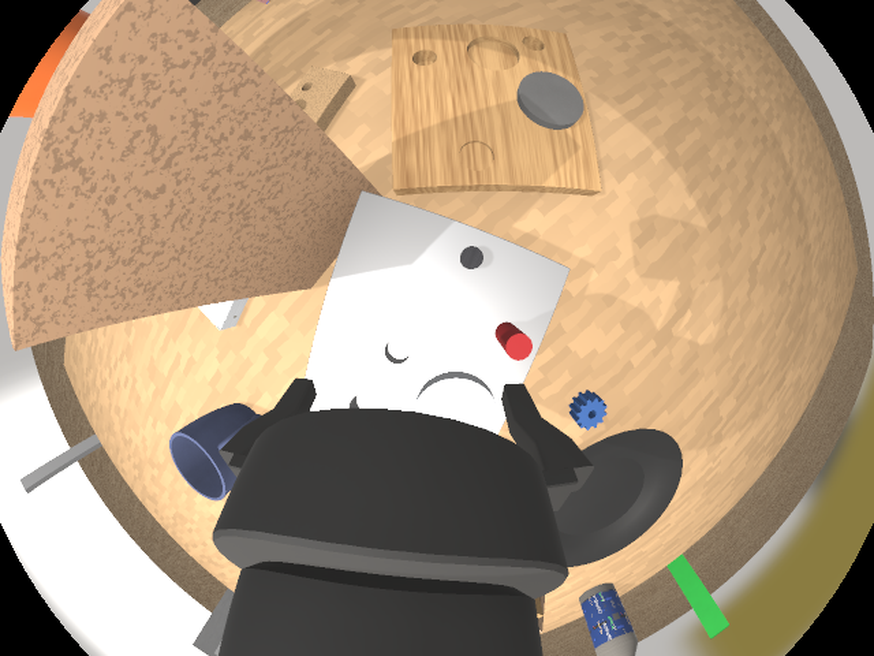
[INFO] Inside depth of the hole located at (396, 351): 0.4 inches
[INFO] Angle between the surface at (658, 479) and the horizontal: 25°
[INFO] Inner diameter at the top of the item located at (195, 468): 2.6 inches
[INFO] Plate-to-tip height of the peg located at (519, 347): 1.3 inches
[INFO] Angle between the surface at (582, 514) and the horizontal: 0°
